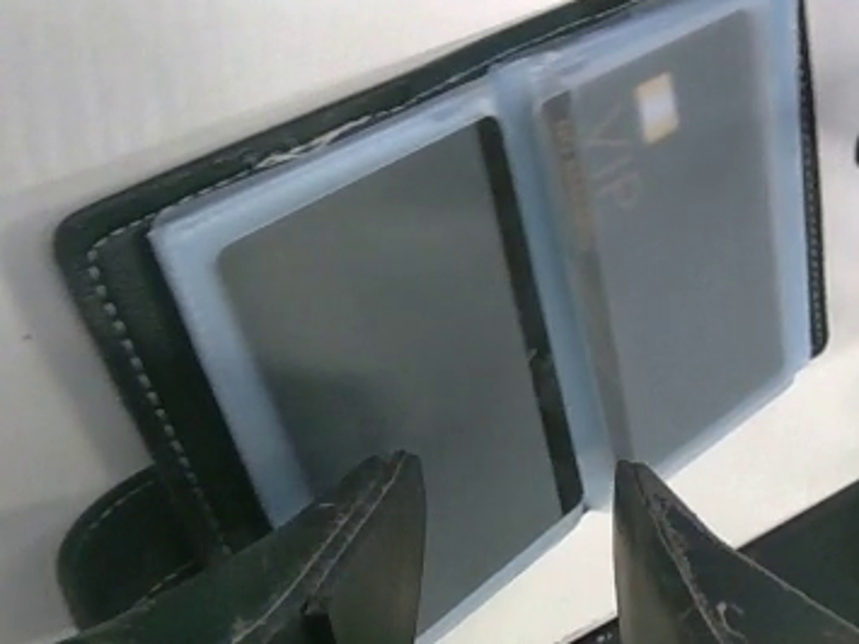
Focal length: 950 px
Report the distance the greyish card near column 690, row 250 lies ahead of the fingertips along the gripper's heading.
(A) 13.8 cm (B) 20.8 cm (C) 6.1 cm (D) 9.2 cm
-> (C) 6.1 cm
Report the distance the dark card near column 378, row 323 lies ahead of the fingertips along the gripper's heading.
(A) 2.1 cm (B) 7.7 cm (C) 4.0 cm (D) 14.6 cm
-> (A) 2.1 cm
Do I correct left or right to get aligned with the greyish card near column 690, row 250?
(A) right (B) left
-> (A) right
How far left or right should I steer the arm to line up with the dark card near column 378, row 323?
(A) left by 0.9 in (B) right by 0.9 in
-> (A) left by 0.9 in
